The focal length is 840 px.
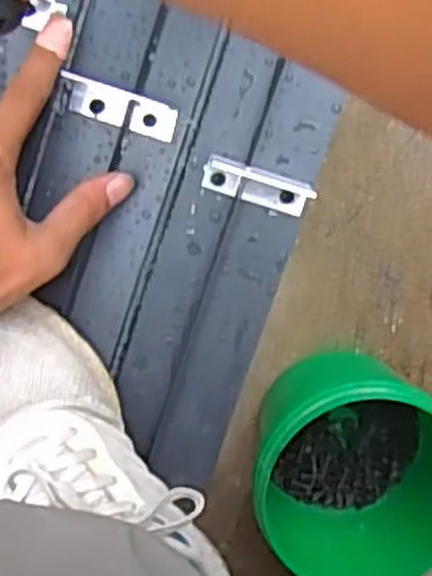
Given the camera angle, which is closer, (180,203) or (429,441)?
(180,203)

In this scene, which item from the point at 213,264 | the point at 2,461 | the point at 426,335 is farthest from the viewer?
the point at 426,335

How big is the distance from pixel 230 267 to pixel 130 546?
188 millimetres

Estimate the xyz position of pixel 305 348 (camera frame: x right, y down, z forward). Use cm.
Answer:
(6.4, 4.2, 58.8)

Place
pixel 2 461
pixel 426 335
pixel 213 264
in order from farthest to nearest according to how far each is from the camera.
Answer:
pixel 426 335, pixel 213 264, pixel 2 461

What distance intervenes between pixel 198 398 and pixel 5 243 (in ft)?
0.585

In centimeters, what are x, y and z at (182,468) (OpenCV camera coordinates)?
(-2.1, 11.7, 55.8)

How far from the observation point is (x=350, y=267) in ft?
1.875

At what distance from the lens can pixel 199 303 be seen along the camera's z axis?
0.532 m

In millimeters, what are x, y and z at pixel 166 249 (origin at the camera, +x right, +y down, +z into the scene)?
(-30, -24, 522)

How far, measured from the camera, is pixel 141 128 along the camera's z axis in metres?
0.484

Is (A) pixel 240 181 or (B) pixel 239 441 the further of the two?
(B) pixel 239 441

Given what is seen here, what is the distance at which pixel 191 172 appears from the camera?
1.664ft

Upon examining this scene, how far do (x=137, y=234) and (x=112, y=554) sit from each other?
19.4 cm

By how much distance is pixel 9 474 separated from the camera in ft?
1.524

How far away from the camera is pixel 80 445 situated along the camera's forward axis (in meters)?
0.472

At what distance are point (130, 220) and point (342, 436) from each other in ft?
0.727

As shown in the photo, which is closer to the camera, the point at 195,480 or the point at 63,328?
the point at 63,328

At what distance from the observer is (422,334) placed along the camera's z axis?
0.588 meters

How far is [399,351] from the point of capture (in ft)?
1.937

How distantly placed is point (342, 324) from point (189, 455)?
0.138m

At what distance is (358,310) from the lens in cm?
58.1

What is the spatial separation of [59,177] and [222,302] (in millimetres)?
127
